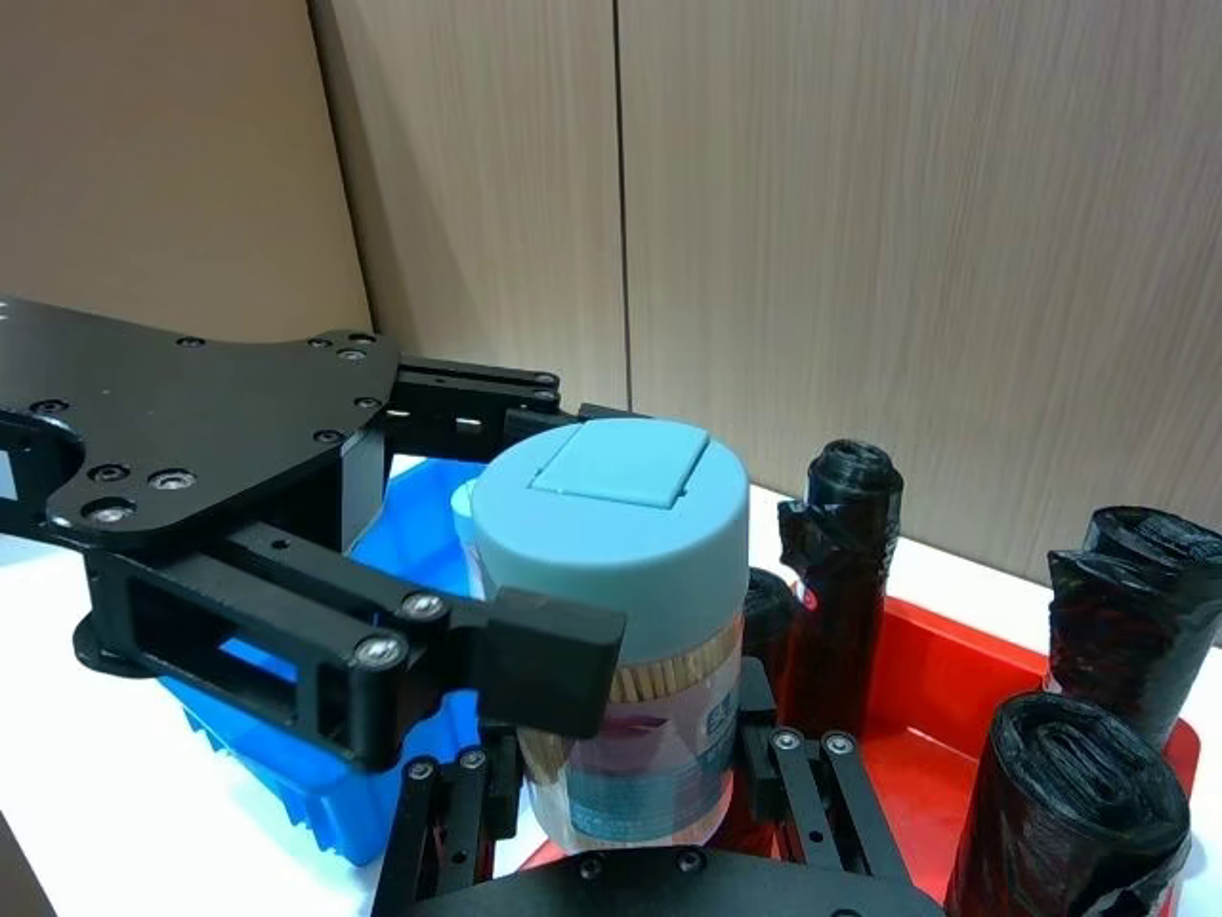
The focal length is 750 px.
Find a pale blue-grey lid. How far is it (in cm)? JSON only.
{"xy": [608, 514], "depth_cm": 11.5}
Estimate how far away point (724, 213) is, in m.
0.545
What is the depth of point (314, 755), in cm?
31.1
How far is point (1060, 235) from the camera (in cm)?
41.2
